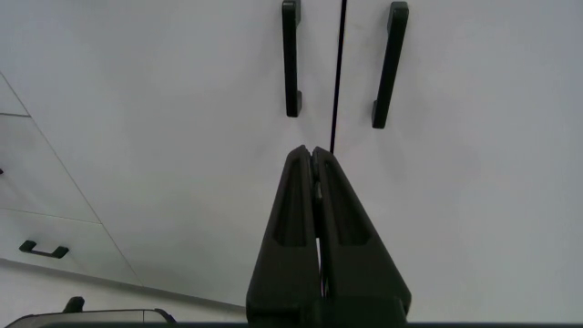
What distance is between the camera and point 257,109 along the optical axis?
27.9cm

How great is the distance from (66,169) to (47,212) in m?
0.17

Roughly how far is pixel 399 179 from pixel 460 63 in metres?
0.12

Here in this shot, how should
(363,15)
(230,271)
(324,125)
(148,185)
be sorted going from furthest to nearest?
1. (230,271)
2. (148,185)
3. (324,125)
4. (363,15)

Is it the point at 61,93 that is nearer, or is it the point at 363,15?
the point at 363,15

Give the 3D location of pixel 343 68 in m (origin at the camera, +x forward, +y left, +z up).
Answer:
(0.237, -0.043, 0.075)

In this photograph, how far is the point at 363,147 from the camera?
281mm

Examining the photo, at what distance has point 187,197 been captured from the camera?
39.5 centimetres

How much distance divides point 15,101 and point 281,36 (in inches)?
13.18

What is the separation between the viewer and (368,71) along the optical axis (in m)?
0.23

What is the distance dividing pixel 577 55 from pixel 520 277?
0.29m

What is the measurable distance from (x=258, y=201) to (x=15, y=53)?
295mm

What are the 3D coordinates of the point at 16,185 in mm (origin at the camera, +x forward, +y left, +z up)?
(475, 445, -37)

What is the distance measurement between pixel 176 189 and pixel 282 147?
173 millimetres

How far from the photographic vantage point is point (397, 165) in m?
0.28

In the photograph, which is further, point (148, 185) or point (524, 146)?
point (148, 185)

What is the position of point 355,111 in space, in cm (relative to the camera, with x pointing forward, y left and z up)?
(26.0, -5.7, 4.5)

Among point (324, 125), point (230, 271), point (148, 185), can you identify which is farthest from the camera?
point (230, 271)

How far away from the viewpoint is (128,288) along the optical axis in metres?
0.74

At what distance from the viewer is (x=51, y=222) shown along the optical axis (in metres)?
0.54

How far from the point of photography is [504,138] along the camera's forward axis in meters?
0.25

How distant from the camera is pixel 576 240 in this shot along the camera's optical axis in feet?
1.00

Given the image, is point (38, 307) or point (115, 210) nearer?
point (115, 210)
